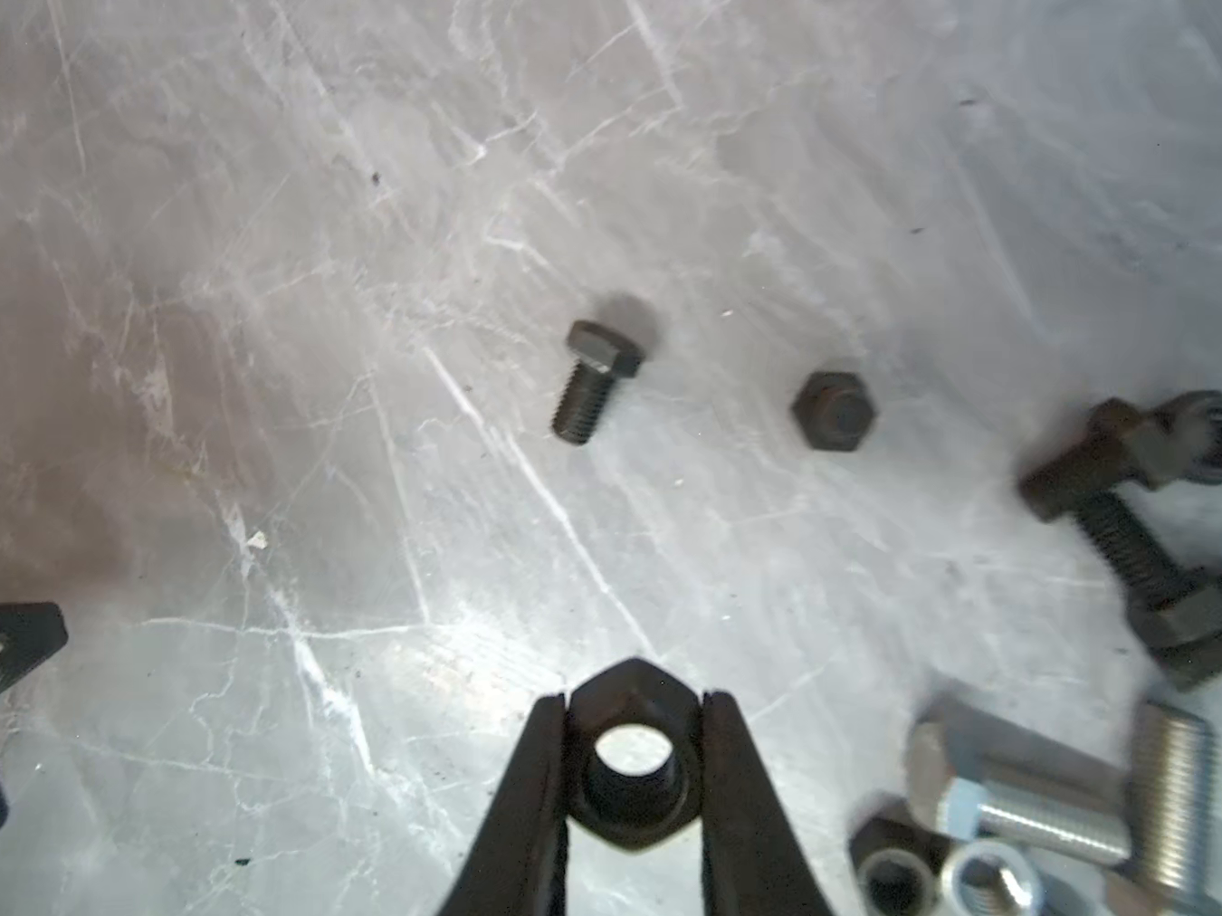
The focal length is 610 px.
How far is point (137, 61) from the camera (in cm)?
23.9
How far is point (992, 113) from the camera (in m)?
0.18
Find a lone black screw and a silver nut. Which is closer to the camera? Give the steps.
Lone black screw: at (594, 384), depth ≈ 18.3 cm
Silver nut: at (990, 886), depth ≈ 16.2 cm
Comparison: 16.2 < 18.3
Answer: silver nut
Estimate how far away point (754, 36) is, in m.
0.20
